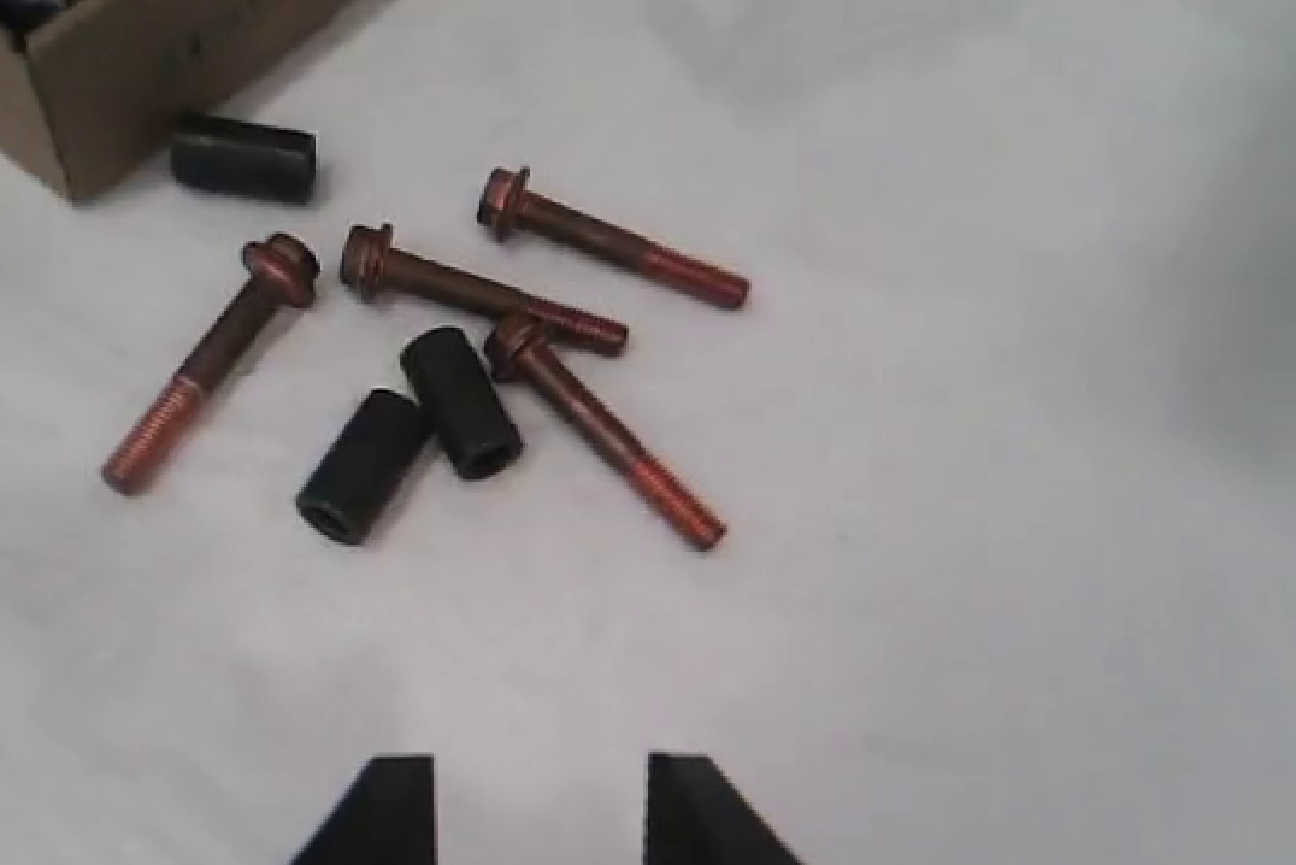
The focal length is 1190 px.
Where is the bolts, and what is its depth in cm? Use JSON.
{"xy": [574, 422], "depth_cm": 28.5}
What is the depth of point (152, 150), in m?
0.309
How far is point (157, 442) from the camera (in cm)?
26.9
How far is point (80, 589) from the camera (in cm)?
26.0
